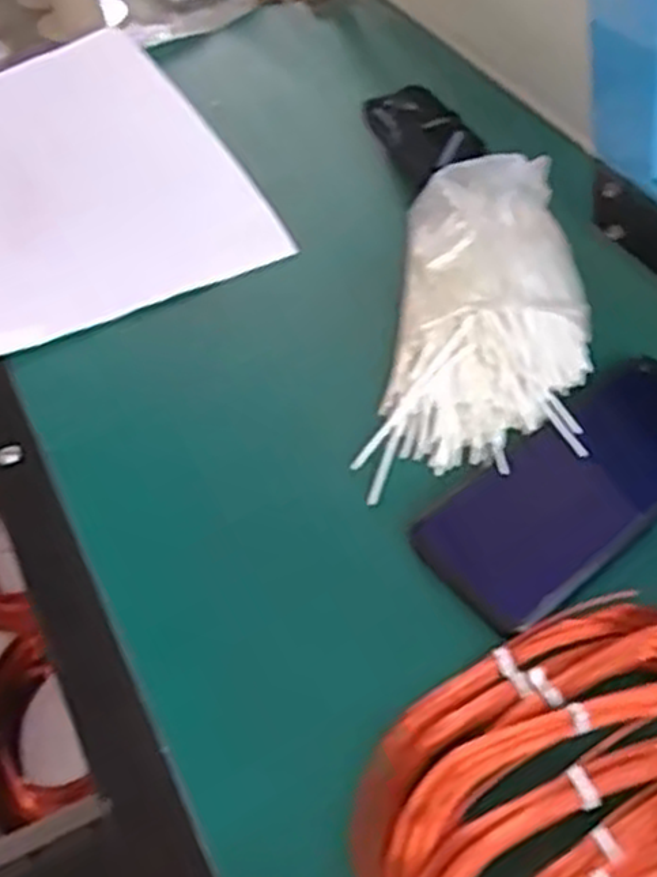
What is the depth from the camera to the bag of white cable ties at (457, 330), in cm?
54.1
